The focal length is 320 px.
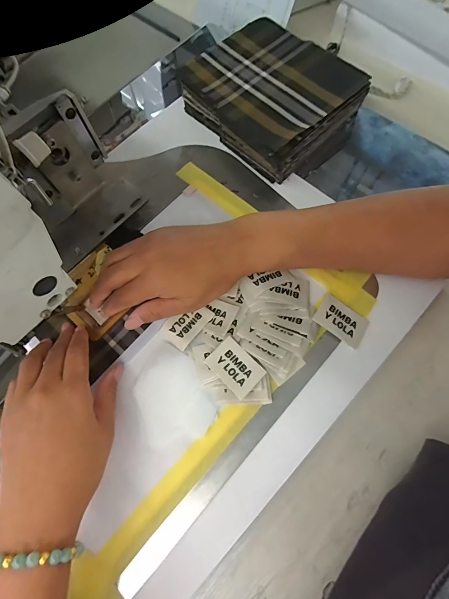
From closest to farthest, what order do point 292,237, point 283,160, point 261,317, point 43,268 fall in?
1. point 43,268
2. point 292,237
3. point 261,317
4. point 283,160

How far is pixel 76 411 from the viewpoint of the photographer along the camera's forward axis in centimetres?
24.5

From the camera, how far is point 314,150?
38.1cm

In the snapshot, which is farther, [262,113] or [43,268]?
[262,113]

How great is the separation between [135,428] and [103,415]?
0.036 m

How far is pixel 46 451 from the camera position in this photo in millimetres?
226

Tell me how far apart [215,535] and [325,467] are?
112mm

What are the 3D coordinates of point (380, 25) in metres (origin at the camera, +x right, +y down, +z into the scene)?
(0.210, -0.369, 0.436)

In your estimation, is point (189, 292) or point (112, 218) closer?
point (189, 292)

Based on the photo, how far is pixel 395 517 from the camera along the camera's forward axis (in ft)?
0.767

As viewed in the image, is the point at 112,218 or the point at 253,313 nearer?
the point at 253,313

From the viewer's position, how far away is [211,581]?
26.8 cm

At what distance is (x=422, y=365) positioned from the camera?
1.040 feet

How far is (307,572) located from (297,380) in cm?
15.6

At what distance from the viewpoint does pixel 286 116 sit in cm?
34.9

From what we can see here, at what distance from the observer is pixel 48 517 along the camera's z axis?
0.207 meters

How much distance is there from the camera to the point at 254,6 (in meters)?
0.443

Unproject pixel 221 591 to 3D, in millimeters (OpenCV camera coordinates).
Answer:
(-2, 240, 266)

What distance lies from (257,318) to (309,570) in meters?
0.216

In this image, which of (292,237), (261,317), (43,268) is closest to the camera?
(43,268)

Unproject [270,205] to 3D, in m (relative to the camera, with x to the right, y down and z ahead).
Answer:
(0.053, -0.108, 0.370)

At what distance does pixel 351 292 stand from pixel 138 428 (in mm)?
242

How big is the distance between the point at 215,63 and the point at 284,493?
1.545 ft
